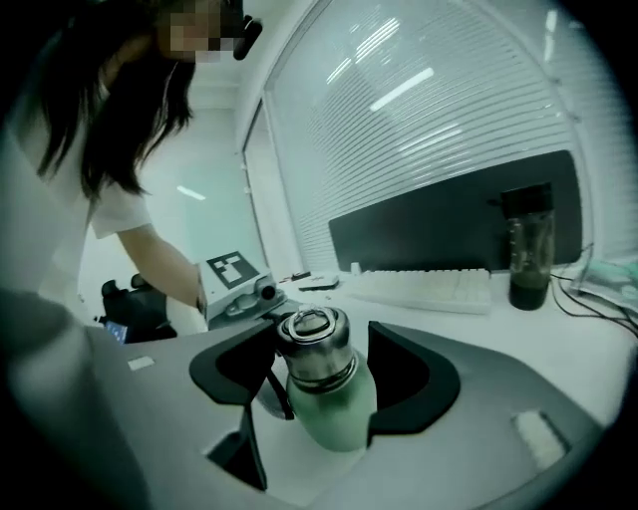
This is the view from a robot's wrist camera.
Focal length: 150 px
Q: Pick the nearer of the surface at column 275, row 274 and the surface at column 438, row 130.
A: surface at column 438, row 130
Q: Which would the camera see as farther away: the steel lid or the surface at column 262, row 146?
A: surface at column 262, row 146
